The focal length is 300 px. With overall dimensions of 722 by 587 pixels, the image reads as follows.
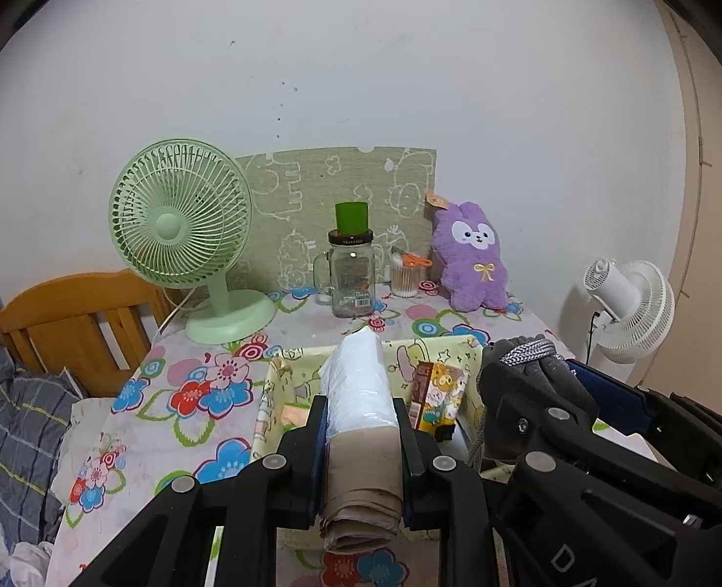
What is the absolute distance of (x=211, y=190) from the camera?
1.053 ft

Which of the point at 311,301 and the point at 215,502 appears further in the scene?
the point at 311,301

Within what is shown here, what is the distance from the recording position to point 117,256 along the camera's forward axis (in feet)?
1.676

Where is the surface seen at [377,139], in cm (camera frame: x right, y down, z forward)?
(3.1, -29.3, 51.9)

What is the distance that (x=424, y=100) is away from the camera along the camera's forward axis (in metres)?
0.490

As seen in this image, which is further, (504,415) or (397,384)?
(397,384)

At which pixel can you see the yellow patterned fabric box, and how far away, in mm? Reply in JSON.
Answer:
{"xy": [267, 406], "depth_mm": 201}

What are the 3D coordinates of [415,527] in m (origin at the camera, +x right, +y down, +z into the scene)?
(0.015, 0.060, 0.060)

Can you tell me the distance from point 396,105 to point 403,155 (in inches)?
4.03

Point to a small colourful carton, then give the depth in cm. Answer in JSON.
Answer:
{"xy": [438, 396], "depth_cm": 24.3}

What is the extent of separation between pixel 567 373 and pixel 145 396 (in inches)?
18.09

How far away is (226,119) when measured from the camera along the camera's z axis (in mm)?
458

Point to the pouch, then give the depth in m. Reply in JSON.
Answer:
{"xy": [533, 364], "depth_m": 0.109}

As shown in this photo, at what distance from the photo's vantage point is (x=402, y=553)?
0.168 metres

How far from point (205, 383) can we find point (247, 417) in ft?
0.326

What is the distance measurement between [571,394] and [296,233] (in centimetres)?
54.8

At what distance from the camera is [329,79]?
45.4 cm

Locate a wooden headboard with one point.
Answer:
[73,318]

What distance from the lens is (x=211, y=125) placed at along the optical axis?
45.7 cm

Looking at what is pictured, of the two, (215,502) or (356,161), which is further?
(356,161)

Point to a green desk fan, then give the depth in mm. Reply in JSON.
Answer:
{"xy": [181, 230], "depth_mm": 321}

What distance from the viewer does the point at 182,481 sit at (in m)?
0.058

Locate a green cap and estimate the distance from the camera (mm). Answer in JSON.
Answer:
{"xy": [352, 218], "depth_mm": 449}
